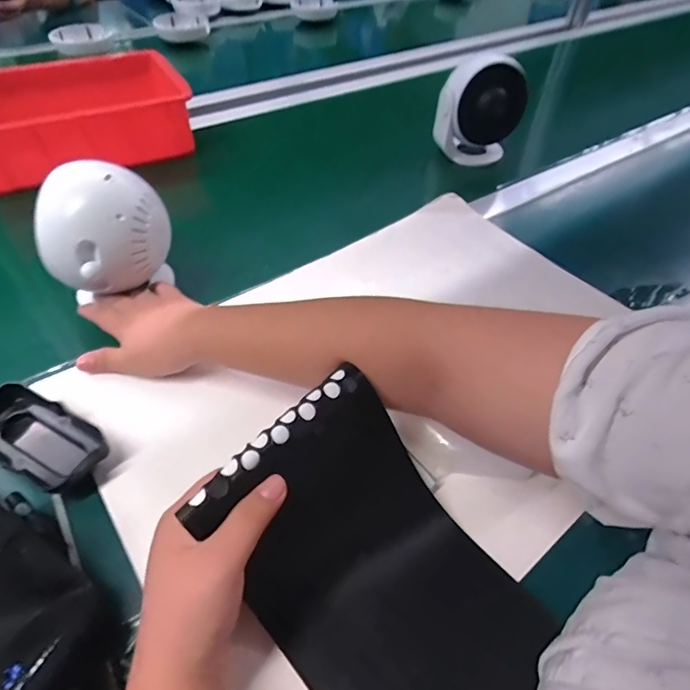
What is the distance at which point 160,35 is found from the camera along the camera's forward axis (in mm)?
952

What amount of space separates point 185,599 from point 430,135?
67.2 cm

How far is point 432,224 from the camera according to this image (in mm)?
537

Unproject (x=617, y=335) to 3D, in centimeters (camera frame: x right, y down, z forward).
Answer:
(13.0, -0.5, 21.6)

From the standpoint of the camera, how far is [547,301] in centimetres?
50.2

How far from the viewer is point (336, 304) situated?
0.329 meters

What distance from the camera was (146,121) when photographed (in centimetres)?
61.5

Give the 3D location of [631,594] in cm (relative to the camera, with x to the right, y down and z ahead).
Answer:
(13.5, 11.7, 21.4)

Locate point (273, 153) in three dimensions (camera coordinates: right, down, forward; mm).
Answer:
(-143, -382, 907)

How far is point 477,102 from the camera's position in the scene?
23.88 inches

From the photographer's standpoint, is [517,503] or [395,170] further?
[395,170]

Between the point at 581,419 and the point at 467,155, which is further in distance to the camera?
the point at 467,155

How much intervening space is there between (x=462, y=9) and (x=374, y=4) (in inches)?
10.86

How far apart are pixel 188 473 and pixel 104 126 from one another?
1.668 feet

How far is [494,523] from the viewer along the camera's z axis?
334mm

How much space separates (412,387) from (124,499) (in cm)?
22.1

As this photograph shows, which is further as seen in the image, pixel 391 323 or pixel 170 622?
pixel 391 323

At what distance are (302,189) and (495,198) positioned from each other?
383 millimetres

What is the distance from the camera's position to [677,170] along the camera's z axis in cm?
84.7

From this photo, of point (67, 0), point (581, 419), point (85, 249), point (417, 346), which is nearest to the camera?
point (581, 419)

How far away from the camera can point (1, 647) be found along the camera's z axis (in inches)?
9.11

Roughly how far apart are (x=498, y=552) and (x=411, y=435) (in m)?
0.103

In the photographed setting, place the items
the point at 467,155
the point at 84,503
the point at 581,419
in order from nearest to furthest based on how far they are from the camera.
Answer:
1. the point at 581,419
2. the point at 84,503
3. the point at 467,155
